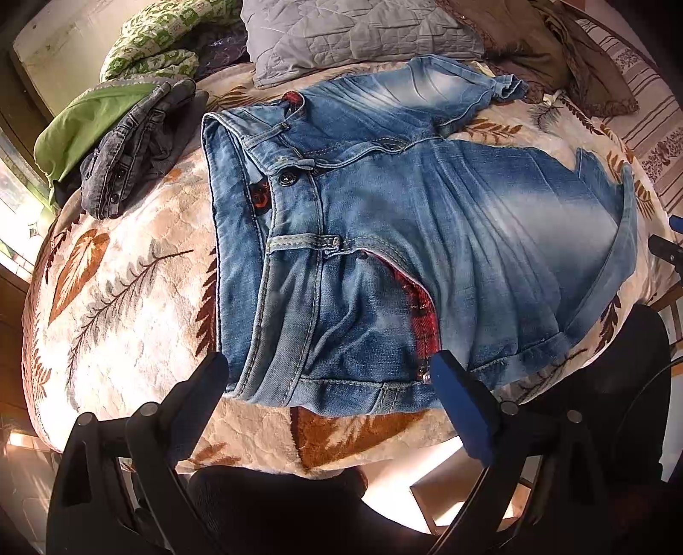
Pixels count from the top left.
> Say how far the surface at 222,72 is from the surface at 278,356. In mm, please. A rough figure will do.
619 mm
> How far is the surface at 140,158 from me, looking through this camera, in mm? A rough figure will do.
258 mm
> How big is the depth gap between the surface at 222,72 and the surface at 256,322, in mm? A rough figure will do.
273 mm
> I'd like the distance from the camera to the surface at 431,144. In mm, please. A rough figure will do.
218 mm
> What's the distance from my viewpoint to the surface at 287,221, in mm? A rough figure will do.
201 mm
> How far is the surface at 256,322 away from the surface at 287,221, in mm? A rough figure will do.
88 mm
